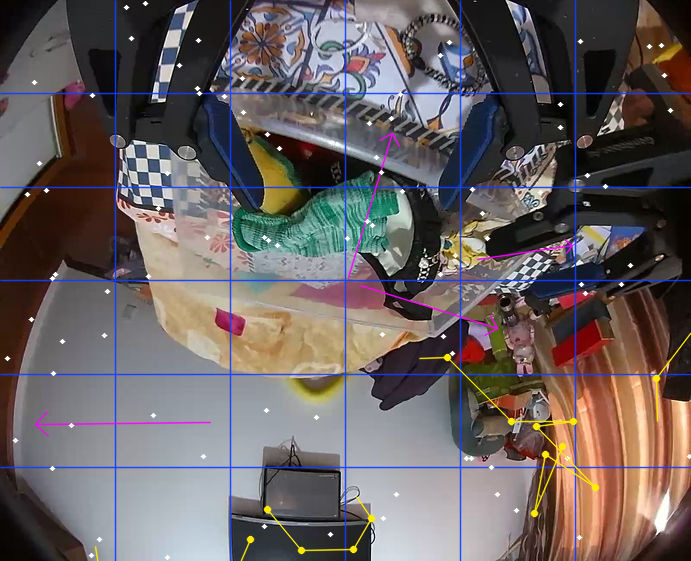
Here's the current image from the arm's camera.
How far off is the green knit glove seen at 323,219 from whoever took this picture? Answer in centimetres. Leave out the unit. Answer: 14.4
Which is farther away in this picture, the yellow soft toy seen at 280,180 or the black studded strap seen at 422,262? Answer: black studded strap
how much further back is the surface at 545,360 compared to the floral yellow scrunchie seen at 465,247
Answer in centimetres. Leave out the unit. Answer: 116.5
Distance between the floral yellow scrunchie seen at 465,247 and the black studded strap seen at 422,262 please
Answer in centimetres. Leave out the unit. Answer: 3.3
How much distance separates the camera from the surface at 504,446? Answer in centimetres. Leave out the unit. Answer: 140.2
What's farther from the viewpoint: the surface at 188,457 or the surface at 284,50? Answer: surface at 188,457
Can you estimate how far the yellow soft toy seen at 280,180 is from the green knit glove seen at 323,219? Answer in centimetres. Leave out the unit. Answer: 3.5
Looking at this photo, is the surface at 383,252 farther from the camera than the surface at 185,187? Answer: Yep
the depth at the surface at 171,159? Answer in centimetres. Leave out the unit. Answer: 11.4
